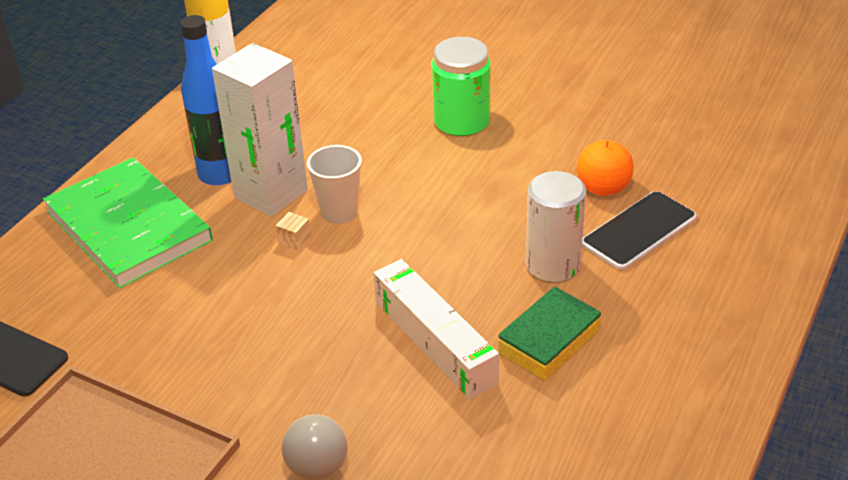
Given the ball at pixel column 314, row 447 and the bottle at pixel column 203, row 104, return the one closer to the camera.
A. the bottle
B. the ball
B.

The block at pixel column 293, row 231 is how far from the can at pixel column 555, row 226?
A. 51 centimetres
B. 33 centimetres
B.

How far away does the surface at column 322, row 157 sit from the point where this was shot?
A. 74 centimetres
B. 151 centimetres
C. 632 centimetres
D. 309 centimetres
B.

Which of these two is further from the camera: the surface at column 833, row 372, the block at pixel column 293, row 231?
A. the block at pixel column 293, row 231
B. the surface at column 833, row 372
B.

